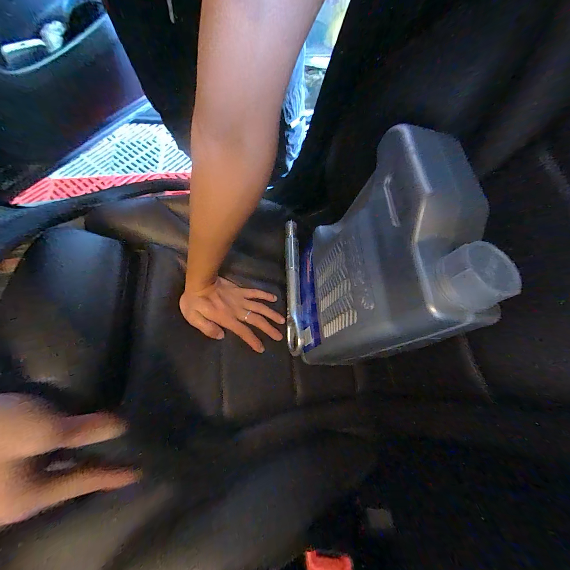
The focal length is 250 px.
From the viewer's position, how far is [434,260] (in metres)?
0.187

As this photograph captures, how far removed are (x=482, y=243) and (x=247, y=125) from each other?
0.191 m

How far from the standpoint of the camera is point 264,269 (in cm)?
45.0

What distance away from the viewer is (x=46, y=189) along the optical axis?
1175 mm

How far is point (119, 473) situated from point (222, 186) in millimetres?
261

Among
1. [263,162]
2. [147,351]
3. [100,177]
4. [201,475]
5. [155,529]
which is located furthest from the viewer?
[100,177]

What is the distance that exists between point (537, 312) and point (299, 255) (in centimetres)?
29.6

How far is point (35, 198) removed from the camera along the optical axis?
1140 millimetres

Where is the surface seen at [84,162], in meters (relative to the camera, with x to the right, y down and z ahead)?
(-0.998, -0.611, 1.239)

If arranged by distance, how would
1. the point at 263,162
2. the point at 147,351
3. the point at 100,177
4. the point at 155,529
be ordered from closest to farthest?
the point at 263,162 → the point at 155,529 → the point at 147,351 → the point at 100,177

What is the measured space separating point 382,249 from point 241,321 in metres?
0.235

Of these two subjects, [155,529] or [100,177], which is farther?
[100,177]

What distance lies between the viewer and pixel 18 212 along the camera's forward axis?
0.572m

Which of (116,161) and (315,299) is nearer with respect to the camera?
(315,299)

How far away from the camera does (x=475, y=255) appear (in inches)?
6.70

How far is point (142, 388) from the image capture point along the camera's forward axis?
338 mm

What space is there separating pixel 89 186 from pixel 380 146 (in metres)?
1.476

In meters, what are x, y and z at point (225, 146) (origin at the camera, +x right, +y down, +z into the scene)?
(-0.049, -0.114, 0.205)

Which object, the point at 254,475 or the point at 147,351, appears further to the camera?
the point at 147,351

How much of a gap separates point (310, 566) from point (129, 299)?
39.1 cm

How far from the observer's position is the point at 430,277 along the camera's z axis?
0.184 m

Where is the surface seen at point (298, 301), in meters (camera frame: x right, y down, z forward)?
(0.022, 0.028, 0.404)

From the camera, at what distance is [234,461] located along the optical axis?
0.324 meters
